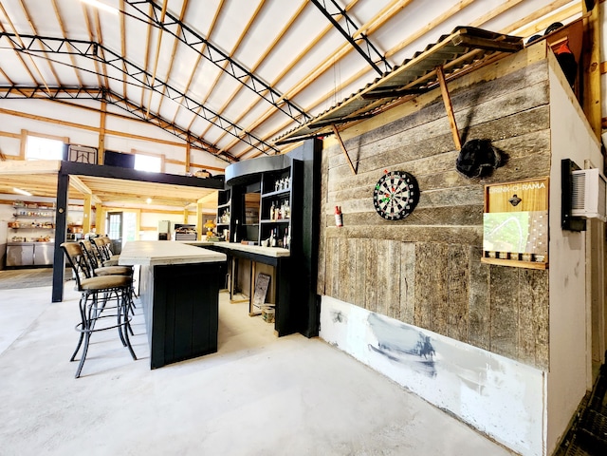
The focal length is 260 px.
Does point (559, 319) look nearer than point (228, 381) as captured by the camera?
Yes

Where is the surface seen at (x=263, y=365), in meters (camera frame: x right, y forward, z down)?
(-0.39, 2.49, 1.33)

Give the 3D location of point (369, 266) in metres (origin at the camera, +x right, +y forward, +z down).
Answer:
(0.63, 2.48, 0.37)

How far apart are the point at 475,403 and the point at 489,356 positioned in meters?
0.35

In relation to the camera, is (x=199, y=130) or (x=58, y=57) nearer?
(x=58, y=57)

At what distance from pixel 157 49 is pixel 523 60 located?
8066mm

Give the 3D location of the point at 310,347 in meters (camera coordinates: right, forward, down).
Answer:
(0.08, 2.92, 1.35)

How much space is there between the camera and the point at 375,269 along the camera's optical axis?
7.93 feet

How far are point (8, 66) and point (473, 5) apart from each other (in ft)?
38.2

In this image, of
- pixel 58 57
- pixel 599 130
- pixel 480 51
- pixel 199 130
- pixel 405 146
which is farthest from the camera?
pixel 199 130

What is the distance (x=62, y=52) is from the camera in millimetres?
6855

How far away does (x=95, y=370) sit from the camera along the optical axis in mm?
2314

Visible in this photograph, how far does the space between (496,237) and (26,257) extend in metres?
11.7

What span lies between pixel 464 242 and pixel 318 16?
4654 mm

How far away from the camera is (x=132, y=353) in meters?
2.54

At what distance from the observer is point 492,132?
166 cm

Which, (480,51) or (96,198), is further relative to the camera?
(96,198)

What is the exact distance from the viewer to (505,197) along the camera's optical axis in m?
1.55

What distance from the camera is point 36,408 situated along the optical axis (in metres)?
1.82

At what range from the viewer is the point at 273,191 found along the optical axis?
4.31m

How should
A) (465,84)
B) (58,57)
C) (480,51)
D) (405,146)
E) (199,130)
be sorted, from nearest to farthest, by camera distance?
(480,51), (465,84), (405,146), (58,57), (199,130)

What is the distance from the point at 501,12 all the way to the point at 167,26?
20.8 feet

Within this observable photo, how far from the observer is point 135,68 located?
8070mm
